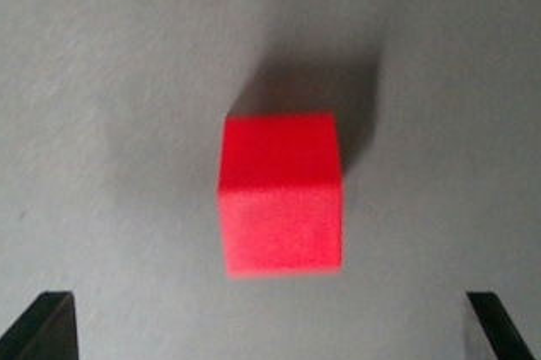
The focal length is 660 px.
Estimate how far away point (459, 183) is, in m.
0.23
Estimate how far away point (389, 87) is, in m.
0.20
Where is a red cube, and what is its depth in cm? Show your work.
Pixel: (282, 200)
Edge pixels: (277, 116), (284, 273)
Span in the image = √((284 - 277)² + (273 - 116)²) = 157 px
Real span ≈ 4.7 cm
Depth = focal length × real span / span in the image = 660 × 4.7 / 157 = 19.8 cm
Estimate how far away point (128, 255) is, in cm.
24.4
